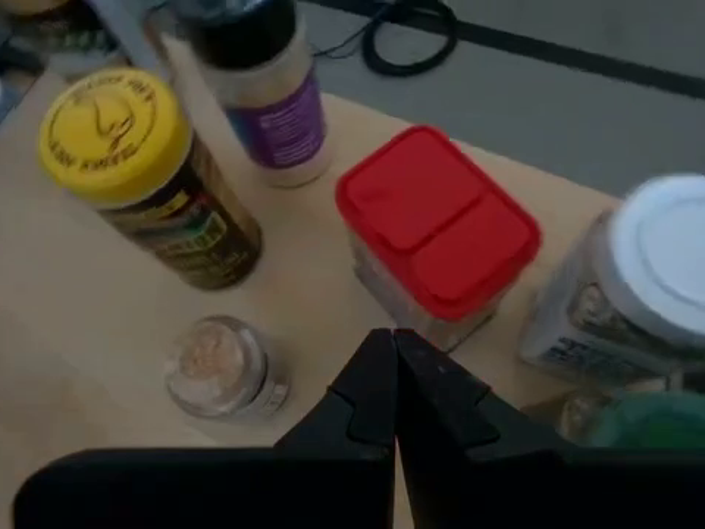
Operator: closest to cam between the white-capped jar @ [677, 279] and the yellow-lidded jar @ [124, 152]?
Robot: the white-capped jar
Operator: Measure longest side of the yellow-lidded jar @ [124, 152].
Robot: approximately 0.105m
